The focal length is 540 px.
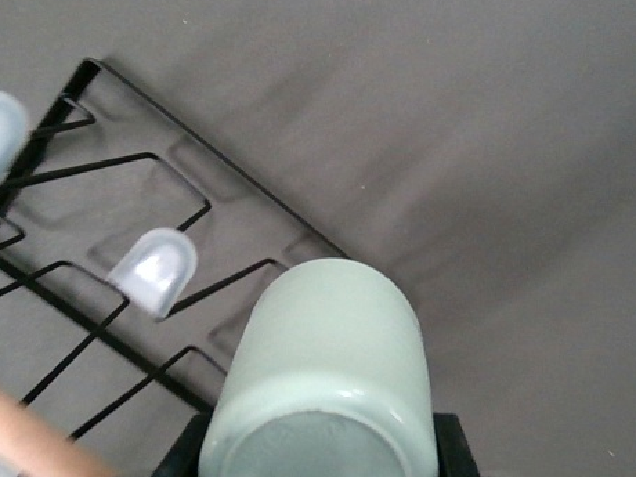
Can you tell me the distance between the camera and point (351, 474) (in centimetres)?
12.0

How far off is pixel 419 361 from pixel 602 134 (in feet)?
0.716

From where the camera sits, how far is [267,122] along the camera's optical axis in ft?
0.998

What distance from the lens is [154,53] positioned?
300 millimetres

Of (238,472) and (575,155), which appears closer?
(238,472)

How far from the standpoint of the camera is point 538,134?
0.983 ft

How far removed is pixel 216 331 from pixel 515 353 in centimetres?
18.5

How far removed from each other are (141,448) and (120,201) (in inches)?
6.27

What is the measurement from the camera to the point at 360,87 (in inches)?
11.76

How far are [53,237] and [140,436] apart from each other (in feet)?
0.444

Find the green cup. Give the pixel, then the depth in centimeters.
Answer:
(318, 430), 11.9 centimeters

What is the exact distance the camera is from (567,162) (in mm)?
302

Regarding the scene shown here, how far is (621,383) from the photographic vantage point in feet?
1.065

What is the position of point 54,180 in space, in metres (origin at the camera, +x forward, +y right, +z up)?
(0.315, -0.150, 0.033)

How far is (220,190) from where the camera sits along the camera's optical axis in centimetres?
31.2

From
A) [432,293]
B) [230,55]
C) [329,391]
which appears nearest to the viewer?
[329,391]

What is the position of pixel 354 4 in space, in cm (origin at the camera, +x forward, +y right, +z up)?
(29.1, 2.0, 12.6)

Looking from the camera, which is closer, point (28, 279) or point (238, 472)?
point (238, 472)

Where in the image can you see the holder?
[111, 255]
